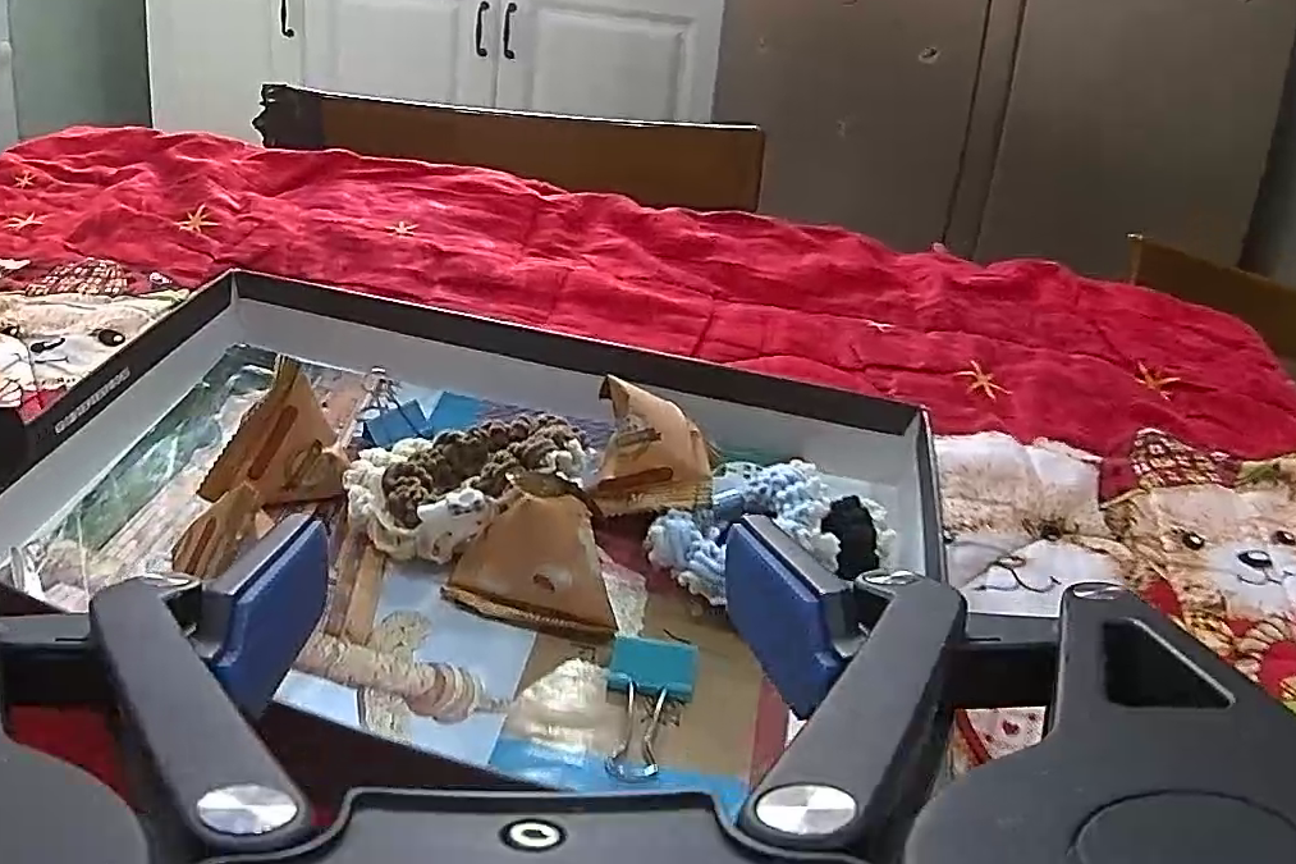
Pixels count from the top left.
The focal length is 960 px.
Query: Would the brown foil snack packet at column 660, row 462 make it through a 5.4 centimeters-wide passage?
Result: Yes
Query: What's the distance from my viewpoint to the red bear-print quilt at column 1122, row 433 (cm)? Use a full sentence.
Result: Looking through the camera, the red bear-print quilt at column 1122, row 433 is about 40.9 centimeters away.
